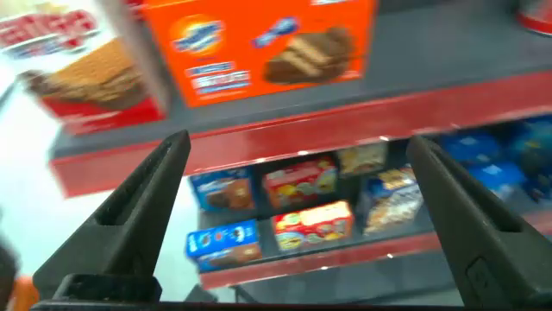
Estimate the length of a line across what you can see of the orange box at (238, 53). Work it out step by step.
True span ≈ 19.1 cm
Edge pixels: (164, 53), (366, 53)
Apparent span = 366 − 164 = 202 px
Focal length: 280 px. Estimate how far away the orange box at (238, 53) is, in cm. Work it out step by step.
Depth = focal length × true span / apparent span = 280 × 19.1 / 202 = 26.5 cm
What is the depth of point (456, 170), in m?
0.10
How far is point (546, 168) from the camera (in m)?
0.62
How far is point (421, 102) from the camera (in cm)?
29.4
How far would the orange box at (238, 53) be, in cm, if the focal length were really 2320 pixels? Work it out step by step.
Depth = focal length × true span / apparent span = 2320 × 19.1 / 202 = 219.4 cm
